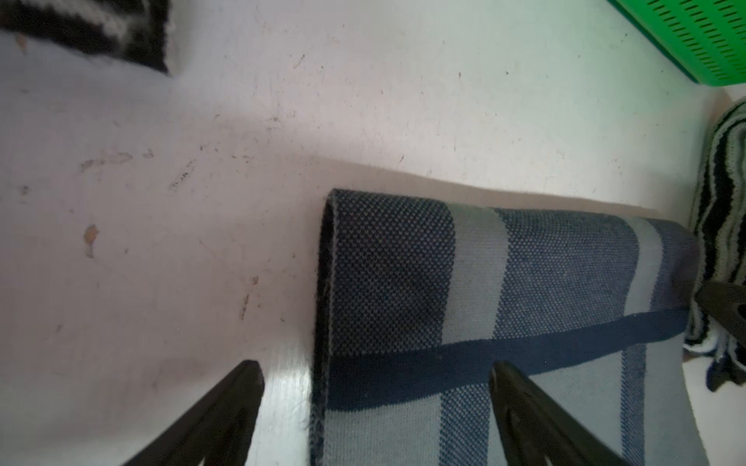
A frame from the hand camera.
Q: How far in front of the tool tip does the cloth near <452, 287> sit along the gripper's pointing direction, ignoring sideways offset?
A: 3.4 cm
Q: Move the jaws to point at the cloth near <452, 287>: how far each way?
A: right by 3.6 cm; up by 1.1 cm
